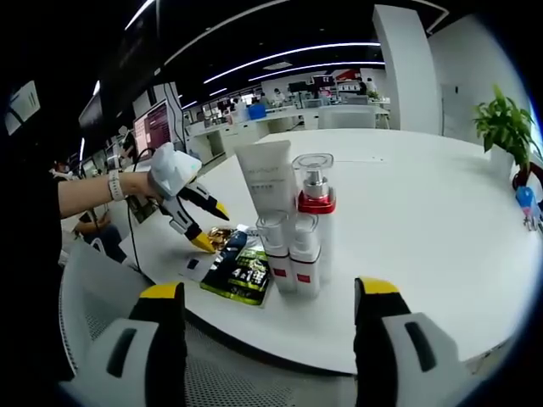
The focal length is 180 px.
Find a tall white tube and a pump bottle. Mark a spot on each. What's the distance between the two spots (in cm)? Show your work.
Tall white tube: at (270, 182), depth ≈ 17.6 cm
Pump bottle: at (315, 212), depth ≈ 16.2 cm
Difference in the image plane ≈ 5.1 cm
Depth difference = 17.6 - 16.2 = 1.4 cm
Total distance = sqrt(difference in the image plane^2 + depth difference^2) = sqrt(5.1^2 + 1.4^2) = 5.3 cm
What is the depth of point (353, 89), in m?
3.655
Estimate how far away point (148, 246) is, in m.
0.381
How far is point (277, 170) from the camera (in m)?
0.168
